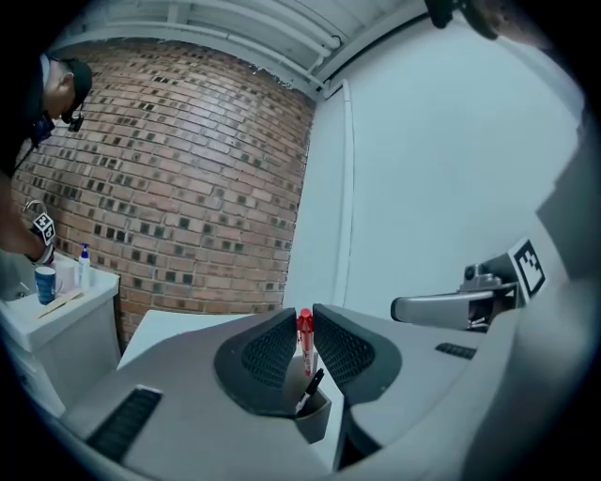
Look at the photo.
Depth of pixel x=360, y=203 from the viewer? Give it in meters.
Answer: about 0.514m
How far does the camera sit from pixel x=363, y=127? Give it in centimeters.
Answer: about 55.5cm
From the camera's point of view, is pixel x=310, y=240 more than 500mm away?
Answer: yes
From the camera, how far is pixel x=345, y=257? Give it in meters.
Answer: about 0.497m
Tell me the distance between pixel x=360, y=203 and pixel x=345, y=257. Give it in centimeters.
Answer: about 21.8cm
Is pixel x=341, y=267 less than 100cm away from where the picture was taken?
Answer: yes
